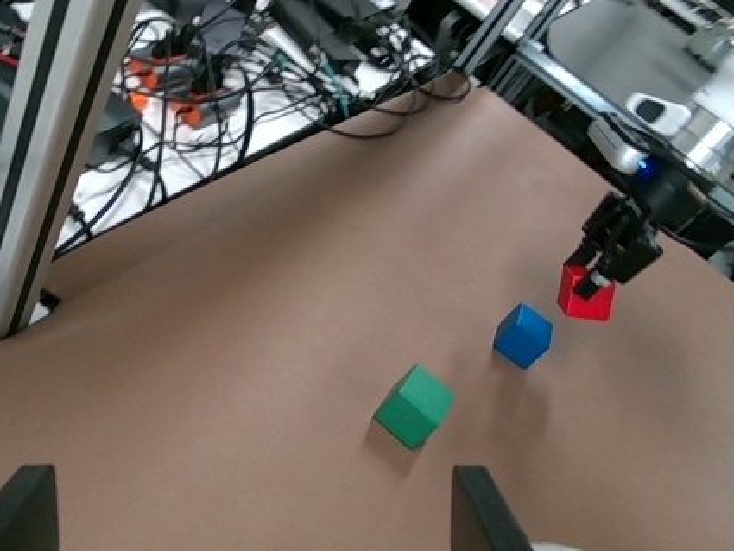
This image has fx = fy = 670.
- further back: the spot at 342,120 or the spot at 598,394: The spot at 342,120.
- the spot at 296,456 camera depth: 591 millimeters.
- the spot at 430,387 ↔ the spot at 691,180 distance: 361 millimeters.
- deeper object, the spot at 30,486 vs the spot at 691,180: The spot at 691,180.
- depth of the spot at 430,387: 669 millimeters.
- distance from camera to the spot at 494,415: 769 millimeters.
